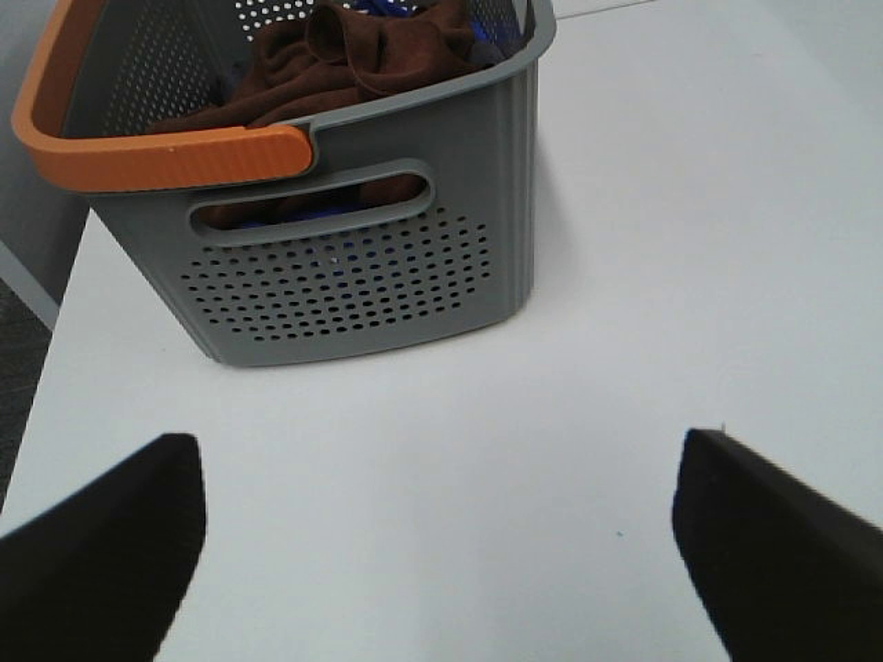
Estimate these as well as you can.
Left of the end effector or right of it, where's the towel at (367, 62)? Left, as far as I can tell.
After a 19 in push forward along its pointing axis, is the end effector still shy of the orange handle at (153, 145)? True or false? false
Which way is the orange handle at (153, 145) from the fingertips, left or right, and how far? Estimate: 12.0 cm to the left.
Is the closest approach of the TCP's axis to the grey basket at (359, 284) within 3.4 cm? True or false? false
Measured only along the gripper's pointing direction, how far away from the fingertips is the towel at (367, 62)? The towel at (367, 62): 36.4 cm.
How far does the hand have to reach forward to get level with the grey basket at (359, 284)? It's 26.3 cm.
